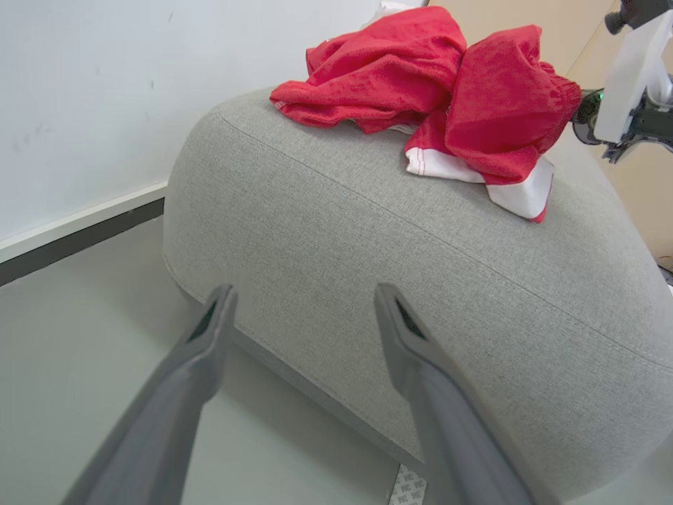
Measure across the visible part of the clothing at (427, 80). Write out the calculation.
Physical span ~ 23.8 cm
Opposite edges: (326, 41), (560, 133)
Apparent span = sqrt((560 - 326)**2 + (133 - 41)**2) = 251 px
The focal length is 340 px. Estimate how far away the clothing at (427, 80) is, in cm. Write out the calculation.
Distance = focal length * physical span / apparent span = 340 * 23.8 / 251 = 32.2 cm
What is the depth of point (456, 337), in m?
0.283
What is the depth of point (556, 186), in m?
0.350
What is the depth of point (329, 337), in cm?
34.2
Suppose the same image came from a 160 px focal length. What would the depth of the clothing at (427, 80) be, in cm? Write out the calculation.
Distance = focal length * physical span / apparent span = 160 * 23.8 / 251 = 15.2 cm
